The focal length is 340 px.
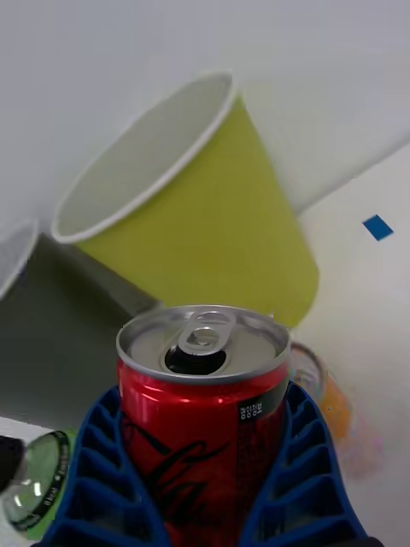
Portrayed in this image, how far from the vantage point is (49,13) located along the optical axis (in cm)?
29.5

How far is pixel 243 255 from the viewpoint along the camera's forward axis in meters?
0.29

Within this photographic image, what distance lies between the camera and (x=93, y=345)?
1.162 feet

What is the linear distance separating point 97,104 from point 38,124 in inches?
2.65

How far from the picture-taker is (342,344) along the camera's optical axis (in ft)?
1.08

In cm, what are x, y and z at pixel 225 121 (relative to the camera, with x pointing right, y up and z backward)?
(1.6, 10.7, -23.4)

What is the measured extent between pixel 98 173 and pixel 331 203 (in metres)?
0.30

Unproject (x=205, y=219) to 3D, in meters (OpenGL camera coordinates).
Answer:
(0.001, 0.042, -0.255)

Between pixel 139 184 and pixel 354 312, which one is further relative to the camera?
pixel 139 184

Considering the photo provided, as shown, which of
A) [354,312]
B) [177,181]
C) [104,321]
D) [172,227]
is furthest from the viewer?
[104,321]

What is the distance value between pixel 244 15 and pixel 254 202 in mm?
194

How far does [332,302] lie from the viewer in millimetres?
363

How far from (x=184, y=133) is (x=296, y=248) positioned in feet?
0.55

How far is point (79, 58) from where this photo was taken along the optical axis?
31.9cm

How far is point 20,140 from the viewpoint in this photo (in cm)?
36.1

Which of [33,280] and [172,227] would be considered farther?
[33,280]

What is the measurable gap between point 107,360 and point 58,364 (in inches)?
2.15

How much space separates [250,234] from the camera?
28.5cm

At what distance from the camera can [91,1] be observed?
29.4 centimetres

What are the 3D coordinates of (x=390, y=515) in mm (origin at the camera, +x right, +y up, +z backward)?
(130, -168, -232)

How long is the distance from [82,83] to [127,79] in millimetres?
45

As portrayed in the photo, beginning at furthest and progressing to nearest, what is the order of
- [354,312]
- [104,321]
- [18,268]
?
[104,321] → [354,312] → [18,268]

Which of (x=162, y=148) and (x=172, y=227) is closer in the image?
(x=172, y=227)
